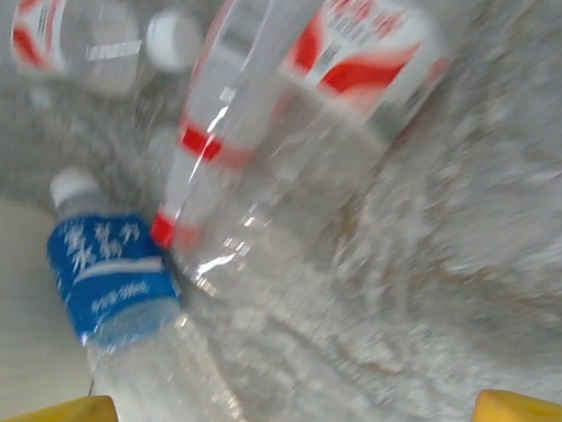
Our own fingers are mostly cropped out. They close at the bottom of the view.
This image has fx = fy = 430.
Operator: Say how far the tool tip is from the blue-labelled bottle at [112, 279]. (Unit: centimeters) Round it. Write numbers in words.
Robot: eighteen centimetres
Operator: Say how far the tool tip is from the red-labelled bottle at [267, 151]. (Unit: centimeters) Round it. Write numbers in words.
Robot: nineteen centimetres
